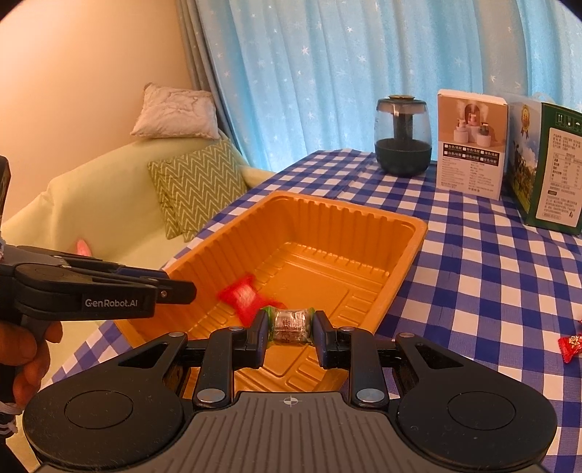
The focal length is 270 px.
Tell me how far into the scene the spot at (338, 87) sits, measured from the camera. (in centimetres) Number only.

81.1

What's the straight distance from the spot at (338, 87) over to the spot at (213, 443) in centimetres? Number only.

99.7

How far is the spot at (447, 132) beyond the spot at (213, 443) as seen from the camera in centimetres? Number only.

35.0

